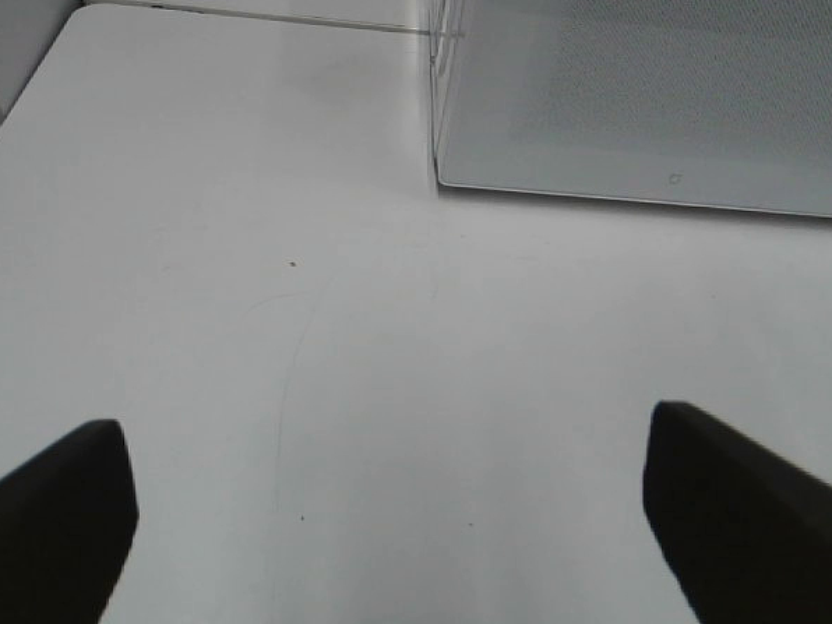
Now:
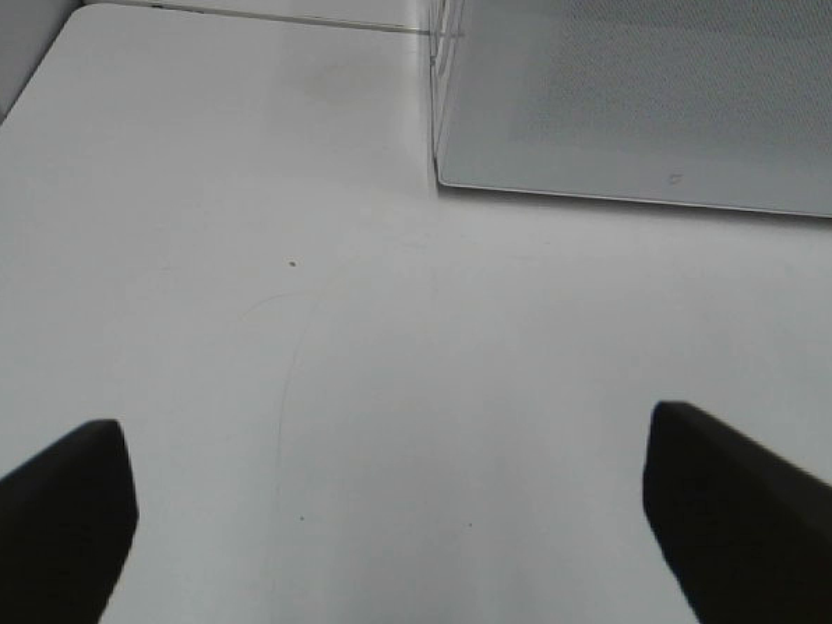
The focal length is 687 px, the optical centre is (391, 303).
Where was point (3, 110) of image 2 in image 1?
[3, 110]
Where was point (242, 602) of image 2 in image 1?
[241, 603]
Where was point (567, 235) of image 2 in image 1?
[567, 235]
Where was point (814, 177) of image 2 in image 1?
[815, 177]
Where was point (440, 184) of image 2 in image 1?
[440, 184]
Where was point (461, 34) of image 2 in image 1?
[461, 33]
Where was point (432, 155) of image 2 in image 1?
[432, 155]
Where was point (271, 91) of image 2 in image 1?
[271, 91]
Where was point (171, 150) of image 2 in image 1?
[170, 150]
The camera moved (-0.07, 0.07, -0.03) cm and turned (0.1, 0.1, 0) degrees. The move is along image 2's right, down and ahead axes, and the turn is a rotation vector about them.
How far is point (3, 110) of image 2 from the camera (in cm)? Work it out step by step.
Match in image 1: (3, 110)
Lens distortion: small
With the camera's turn undone = (3, 110) rotated by (-0.1, -0.1, 0) degrees = (2, 111)
Shift in x = 2 - 3 = -1 px, too small to triangulate
Depth by eye: about 60.1 cm
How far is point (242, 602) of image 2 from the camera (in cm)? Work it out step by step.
Match in image 1: (241, 603)
Lens distortion: small
With the camera's turn undone = (241, 603) rotated by (-0.1, -0.1, 0) degrees = (240, 605)
Shift in y = 605 - 602 = 3 px, too small to triangulate
Depth by eye: about 33.4 cm
